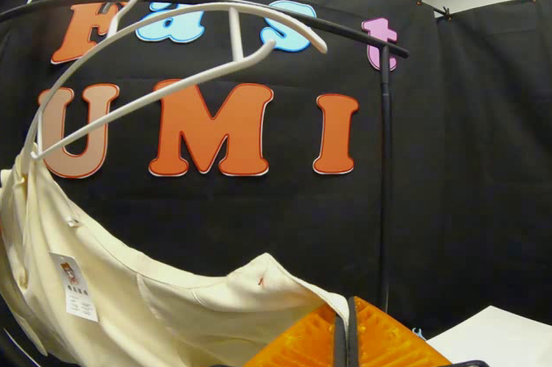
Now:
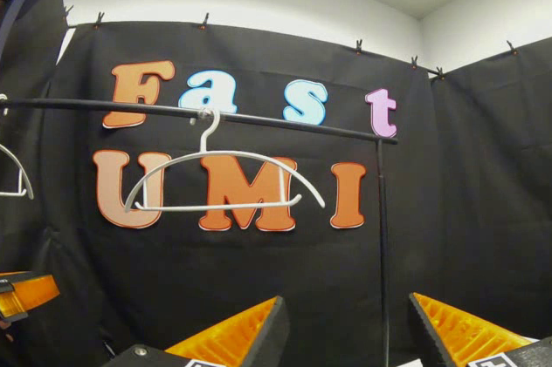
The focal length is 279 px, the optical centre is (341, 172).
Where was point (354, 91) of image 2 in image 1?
[348, 17]
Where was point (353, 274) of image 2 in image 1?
[337, 232]
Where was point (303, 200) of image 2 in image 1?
[279, 138]
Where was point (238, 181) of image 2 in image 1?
[199, 113]
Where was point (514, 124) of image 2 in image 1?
[532, 71]
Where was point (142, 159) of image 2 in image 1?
[87, 93]
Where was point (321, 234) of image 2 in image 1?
[301, 182]
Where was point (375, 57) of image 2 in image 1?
out of view
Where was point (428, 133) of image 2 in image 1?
[431, 73]
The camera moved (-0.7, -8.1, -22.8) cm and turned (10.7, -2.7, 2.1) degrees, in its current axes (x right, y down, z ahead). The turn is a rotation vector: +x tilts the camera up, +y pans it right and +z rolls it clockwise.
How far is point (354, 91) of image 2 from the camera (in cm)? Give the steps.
Match in image 1: (348, 17)
Lens distortion: too large to triangulate
Estimated depth ≈ 139.9 cm
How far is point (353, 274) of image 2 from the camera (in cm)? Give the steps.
Match in image 1: (337, 232)
Lens distortion: too large to triangulate
Estimated depth ≈ 121.8 cm
